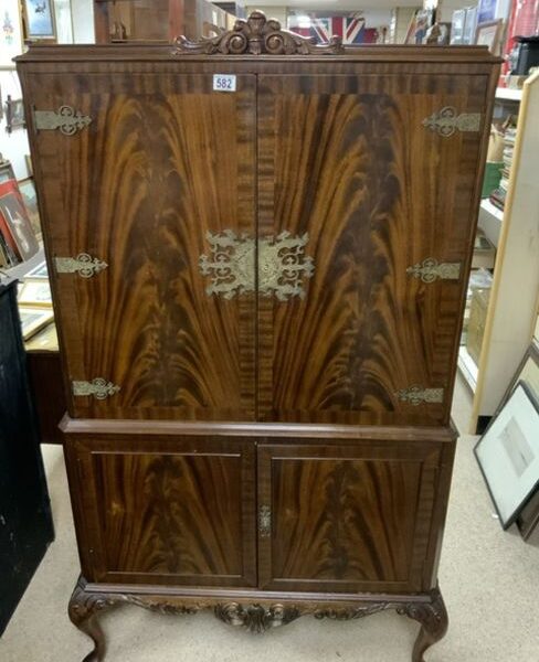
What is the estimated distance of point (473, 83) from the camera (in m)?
1.02

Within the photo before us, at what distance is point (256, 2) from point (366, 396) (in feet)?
20.8

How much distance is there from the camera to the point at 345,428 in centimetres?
129

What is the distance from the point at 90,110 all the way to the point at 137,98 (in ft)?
0.28

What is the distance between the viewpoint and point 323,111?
1046 mm

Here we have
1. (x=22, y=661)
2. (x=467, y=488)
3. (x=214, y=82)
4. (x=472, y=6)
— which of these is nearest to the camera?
(x=214, y=82)

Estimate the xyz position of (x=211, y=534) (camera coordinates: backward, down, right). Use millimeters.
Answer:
(-1406, 460, -131)

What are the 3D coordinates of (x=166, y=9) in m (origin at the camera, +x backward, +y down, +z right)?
(-1.52, -0.78, -0.25)

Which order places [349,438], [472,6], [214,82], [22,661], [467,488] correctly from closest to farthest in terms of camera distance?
[214,82]
[349,438]
[22,661]
[467,488]
[472,6]

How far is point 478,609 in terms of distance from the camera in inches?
67.1

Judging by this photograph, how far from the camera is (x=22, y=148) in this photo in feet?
9.62

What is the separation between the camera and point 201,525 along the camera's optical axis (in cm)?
140

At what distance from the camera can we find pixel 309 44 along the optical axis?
1017 mm

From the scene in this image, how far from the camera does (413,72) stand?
3.34ft

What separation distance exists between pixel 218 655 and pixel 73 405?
2.52 ft

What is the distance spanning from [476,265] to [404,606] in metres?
2.03

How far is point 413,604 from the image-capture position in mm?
1424

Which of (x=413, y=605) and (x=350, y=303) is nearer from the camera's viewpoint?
(x=350, y=303)

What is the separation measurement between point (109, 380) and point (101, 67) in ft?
1.92

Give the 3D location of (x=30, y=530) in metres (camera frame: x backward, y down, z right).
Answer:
(-1.78, 0.57, -0.68)

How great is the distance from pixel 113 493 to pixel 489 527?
1.27 meters
